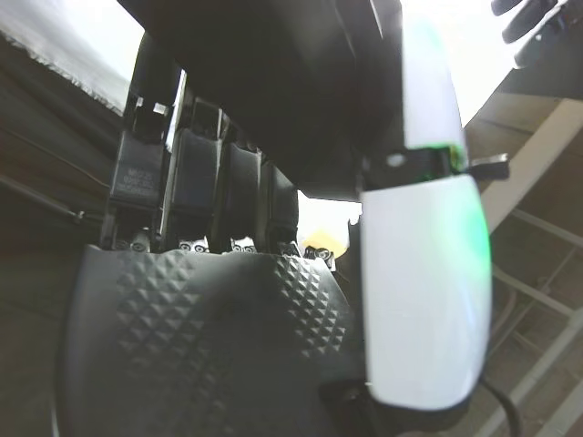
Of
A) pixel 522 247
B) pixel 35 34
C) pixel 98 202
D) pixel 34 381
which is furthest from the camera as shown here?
pixel 522 247

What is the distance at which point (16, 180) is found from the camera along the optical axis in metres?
0.49

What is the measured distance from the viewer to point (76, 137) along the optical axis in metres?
0.64

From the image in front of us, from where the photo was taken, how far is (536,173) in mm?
1875

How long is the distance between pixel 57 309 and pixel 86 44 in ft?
1.32

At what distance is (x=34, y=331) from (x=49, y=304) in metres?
0.05

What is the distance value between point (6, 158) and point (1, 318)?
0.27 metres

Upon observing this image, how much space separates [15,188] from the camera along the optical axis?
18.87 inches

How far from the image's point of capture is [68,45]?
0.32 meters

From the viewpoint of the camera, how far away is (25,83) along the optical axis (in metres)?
0.57

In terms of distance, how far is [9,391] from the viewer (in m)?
0.40

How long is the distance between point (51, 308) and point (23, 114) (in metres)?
0.38

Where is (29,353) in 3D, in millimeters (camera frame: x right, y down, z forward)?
(-402, 168, 434)

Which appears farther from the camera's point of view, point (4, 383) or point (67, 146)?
point (67, 146)

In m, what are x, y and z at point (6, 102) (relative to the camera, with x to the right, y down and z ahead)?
(-0.544, -0.256, 0.536)

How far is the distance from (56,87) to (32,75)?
45 mm

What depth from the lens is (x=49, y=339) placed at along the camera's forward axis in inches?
18.23

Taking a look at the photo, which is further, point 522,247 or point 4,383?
point 522,247

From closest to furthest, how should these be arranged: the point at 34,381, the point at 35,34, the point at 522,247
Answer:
the point at 35,34, the point at 34,381, the point at 522,247

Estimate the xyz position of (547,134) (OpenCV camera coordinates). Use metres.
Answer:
(1.636, -0.706, 1.961)

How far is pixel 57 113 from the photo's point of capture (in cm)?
61.8

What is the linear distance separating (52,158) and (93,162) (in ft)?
0.27

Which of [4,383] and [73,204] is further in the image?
[73,204]
